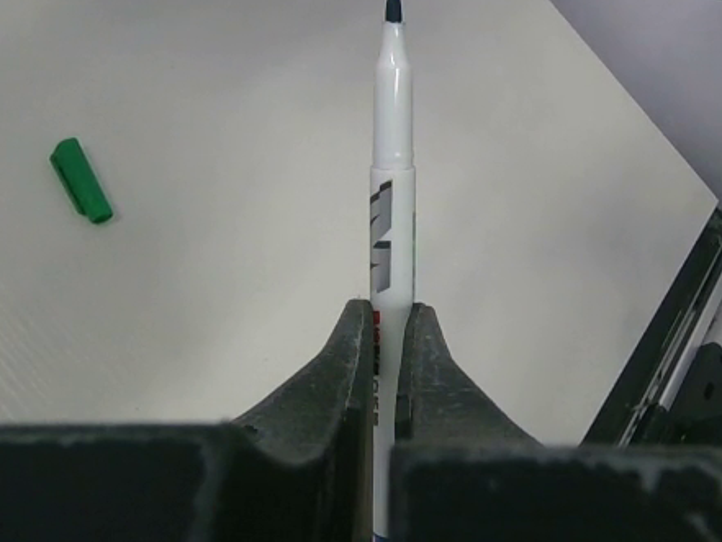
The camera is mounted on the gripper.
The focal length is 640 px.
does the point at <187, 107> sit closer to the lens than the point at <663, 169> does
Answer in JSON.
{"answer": true}
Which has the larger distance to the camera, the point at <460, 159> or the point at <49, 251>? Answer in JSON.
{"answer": "point at <460, 159>"}
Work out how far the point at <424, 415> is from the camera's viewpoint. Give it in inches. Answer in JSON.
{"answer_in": 3.3}
